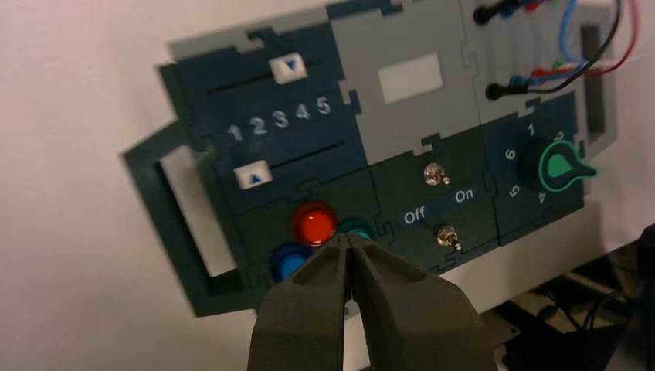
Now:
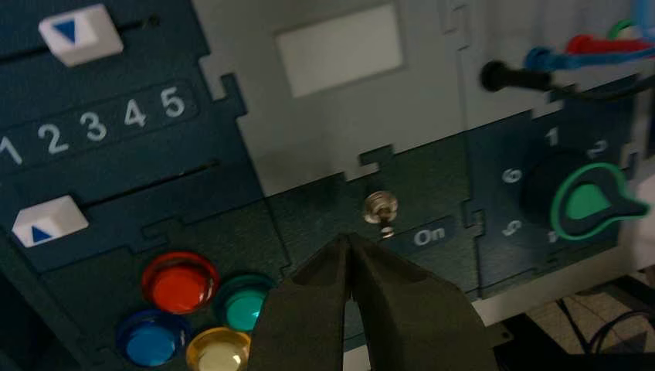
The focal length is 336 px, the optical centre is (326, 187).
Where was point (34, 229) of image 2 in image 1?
[252, 175]
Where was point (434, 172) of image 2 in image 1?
[464, 151]
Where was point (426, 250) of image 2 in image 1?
[463, 205]
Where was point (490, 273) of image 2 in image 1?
[504, 225]
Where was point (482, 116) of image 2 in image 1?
[489, 116]
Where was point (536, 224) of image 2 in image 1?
[529, 188]
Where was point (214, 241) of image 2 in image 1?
[337, 195]
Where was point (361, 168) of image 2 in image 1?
[422, 147]
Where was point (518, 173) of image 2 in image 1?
[514, 152]
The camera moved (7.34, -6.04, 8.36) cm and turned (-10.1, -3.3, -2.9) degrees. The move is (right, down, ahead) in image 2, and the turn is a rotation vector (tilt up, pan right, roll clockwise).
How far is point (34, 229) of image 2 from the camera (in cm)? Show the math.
In image 1: (252, 175)
Lens distortion: small
Corrected for the turn = (252, 175) rotated by (10.1, 3.3, 2.9) degrees = (273, 112)
Parallax in x = 273 - 34 = 239 px
Pixels from centre = 273 - 326 = -53 px
Depth = (focal length × move right - pixels from centre × move ahead) / parallax = (336 × 7.34 - (-53) × 8.36) / 239 = (2466.24 - (-443.08)) / 239 = 2909.32 / 239 = 12.2 cm
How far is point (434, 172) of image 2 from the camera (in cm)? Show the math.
In image 1: (464, 151)
Lens distortion: small
Corrected for the turn = (464, 151) rotated by (10.1, 3.3, 2.9) degrees = (496, 96)
Parallax in y = 96 - 172 = -76 px
Pixels from centre = 96 - 187 = -91 px
Depth = (focal length × move down - pixels from centre × move ahead) / parallax = (336 × (-6.04) - (-91) × 8.36) / (-76) = (-2029.44 - (-760.76)) / (-76) = -1268.68 / (-76) = 16.7 cm
